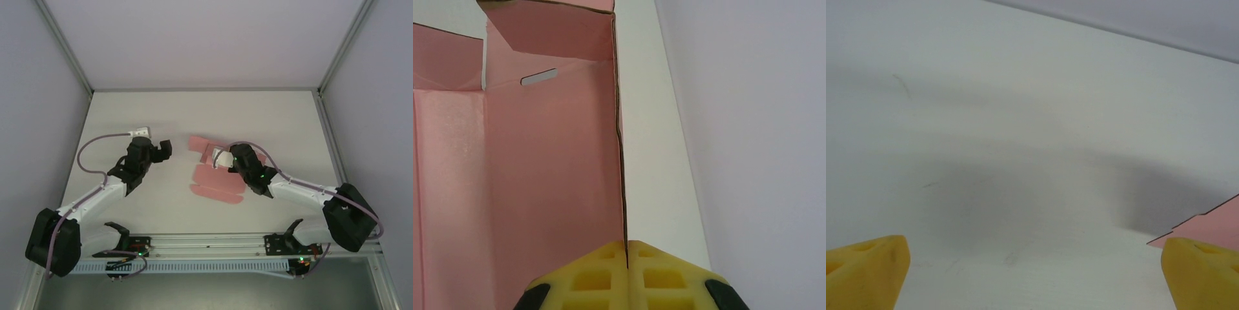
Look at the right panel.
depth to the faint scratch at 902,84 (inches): 11.2
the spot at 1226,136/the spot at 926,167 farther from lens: spot at 1226,136
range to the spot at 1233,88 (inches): 16.8
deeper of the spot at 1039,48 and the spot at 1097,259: spot at 1039,48
